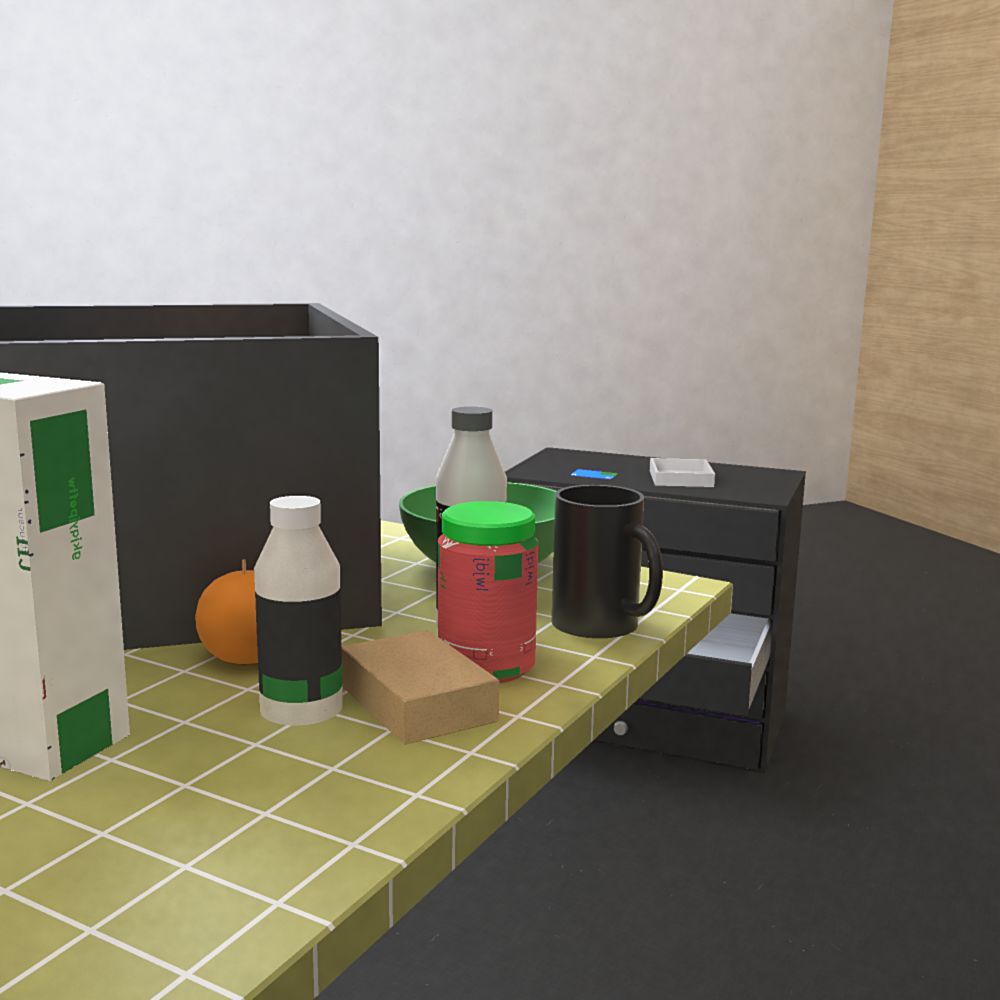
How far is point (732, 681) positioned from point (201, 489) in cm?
134.1

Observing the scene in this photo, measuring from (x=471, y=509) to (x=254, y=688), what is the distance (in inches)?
7.35

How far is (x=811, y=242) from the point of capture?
13.129 feet

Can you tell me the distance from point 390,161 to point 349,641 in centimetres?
273.5

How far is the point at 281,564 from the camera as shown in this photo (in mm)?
667

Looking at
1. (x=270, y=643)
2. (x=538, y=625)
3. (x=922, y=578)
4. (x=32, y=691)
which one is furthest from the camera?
(x=922, y=578)

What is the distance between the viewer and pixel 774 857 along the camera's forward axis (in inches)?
75.77

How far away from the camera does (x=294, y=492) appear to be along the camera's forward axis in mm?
809

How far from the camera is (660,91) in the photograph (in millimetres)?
3620

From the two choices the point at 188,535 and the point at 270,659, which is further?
the point at 188,535

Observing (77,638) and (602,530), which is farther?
(602,530)

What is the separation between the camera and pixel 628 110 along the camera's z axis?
3590 millimetres

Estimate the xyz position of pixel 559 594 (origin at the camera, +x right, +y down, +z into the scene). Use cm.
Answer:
(4.5, 7.1, 84.6)

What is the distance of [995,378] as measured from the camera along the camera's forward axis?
3.646m

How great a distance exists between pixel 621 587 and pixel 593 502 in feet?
0.261

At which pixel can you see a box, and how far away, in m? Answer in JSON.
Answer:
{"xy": [419, 686], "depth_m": 0.678}

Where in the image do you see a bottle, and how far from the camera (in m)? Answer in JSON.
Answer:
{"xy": [298, 617], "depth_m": 0.671}

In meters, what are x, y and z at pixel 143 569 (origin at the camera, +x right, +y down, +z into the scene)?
(-0.252, 0.049, 0.791)

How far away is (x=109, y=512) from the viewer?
0.634m
